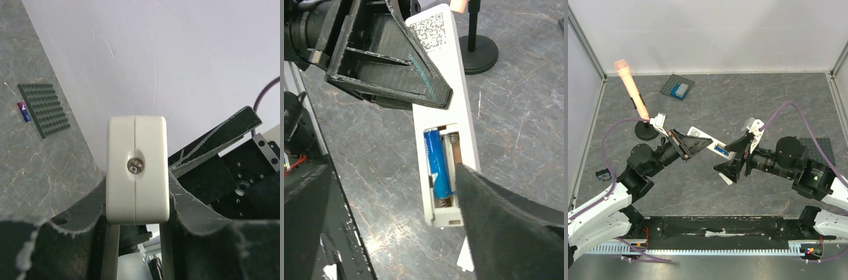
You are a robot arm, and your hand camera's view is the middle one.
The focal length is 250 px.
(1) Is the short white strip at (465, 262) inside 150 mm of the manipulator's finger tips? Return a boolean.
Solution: False
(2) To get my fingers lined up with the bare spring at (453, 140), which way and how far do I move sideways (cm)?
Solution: For the bare spring at (453, 140): 3.8 cm to the right.
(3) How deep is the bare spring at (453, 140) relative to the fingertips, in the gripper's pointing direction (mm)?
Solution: 18 mm from the fingertips.
